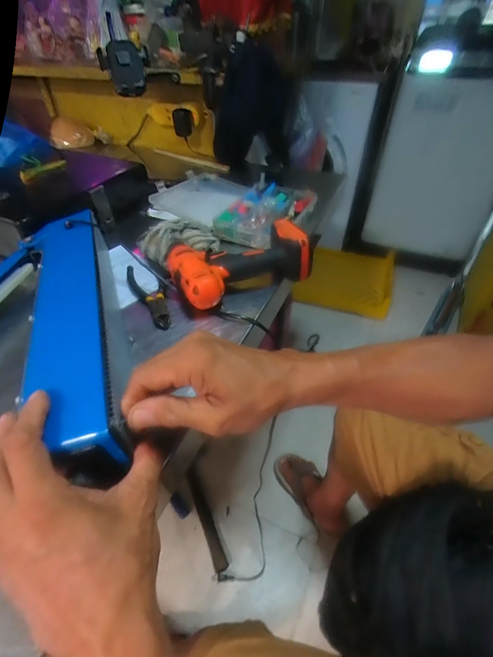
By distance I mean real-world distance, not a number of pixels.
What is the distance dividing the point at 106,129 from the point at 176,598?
1.29 m

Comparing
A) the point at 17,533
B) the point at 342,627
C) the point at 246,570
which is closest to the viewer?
the point at 17,533

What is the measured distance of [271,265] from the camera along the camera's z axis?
437 millimetres

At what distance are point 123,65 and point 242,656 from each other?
0.98m

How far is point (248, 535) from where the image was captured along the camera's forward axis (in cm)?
88.1

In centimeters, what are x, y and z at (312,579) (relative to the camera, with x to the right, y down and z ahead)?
(16.4, 62.3, 80.5)

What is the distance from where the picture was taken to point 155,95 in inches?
32.19

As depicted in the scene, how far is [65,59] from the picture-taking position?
855mm

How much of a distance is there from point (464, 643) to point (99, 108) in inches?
50.45

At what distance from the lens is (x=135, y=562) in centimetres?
18.7

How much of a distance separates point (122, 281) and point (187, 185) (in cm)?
29.7

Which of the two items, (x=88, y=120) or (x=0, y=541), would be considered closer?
(x=0, y=541)

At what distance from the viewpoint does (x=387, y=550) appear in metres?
0.36

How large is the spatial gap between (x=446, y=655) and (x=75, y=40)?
1.27 m

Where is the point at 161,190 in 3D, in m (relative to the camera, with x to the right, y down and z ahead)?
(-0.157, -0.257, 0.602)

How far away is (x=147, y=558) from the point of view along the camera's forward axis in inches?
7.65

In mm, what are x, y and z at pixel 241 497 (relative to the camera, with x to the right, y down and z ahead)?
(-15, 495, 954)

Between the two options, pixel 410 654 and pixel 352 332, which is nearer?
pixel 410 654

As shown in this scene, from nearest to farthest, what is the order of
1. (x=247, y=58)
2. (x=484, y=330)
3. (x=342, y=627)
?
(x=342, y=627) → (x=247, y=58) → (x=484, y=330)

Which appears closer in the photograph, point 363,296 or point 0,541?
point 0,541

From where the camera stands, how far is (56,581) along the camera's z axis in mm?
173

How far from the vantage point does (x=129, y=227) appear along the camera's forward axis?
0.62 m

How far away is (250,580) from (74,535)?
800 millimetres
